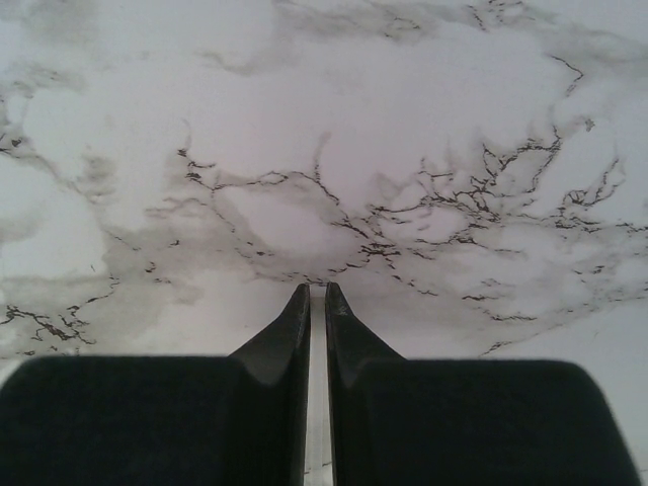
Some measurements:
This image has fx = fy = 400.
Operator: Compute the depth of the spot at pixel (x=268, y=260) in camera coordinates.
1: 0.328 meters 2: 0.154 meters
Robot: 2
Operator: 0.2 meters — is the spot at pixel (x=435, y=75) closer than that to the camera?
1: No 2: Yes
Robot: 2
Operator: I want to know how far the spot at pixel (x=25, y=38) is from the camera.
1: 0.153 meters 2: 0.263 meters 3: 0.052 meters 4: 0.089 meters
Robot: 1
Operator: Depth of the spot at pixel (x=559, y=166) from the viewer?
1: 0.079 meters 2: 0.296 meters 3: 0.041 meters 4: 0.153 meters
Robot: 4
Operator: Need depth of the spot at pixel (x=604, y=250) from the camera.
1: 0.048 meters 2: 0.086 meters 3: 0.153 meters
Robot: 3
Operator: Checking: how far is the spot at pixel (x=47, y=279) from my camera right now?
1: 0.087 meters 2: 0.155 meters
Robot: 2
